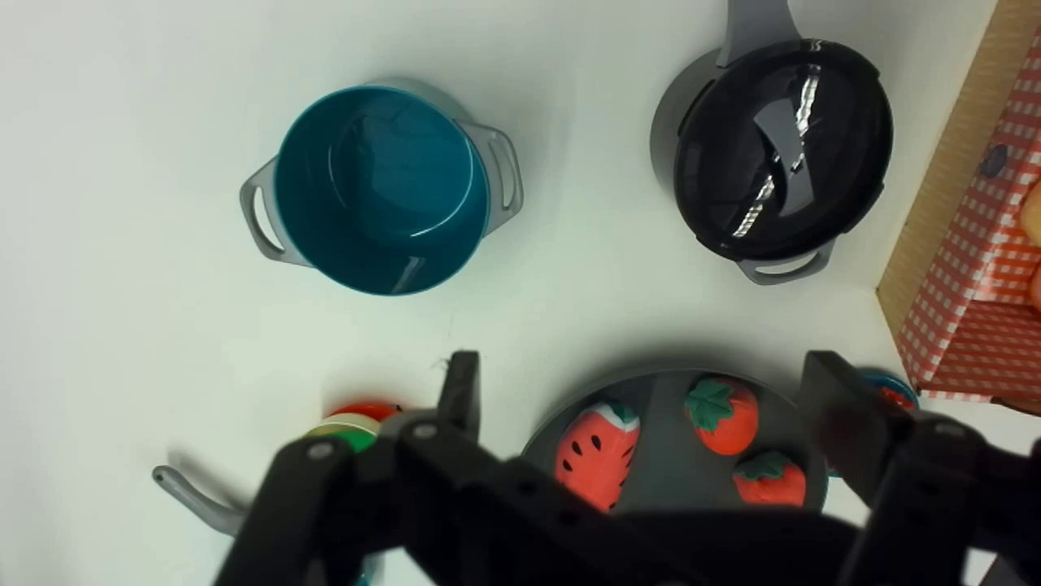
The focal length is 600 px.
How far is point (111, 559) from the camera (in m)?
0.535
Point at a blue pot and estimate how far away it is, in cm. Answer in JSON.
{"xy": [388, 184], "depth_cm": 38.9}
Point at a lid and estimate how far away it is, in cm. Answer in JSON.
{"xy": [786, 133], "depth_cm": 28.9}
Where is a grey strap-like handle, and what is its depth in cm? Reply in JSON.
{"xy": [280, 251], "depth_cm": 32.9}
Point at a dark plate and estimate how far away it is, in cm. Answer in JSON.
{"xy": [681, 481], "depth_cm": 48.7}
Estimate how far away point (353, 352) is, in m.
0.447
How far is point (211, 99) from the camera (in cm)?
36.8
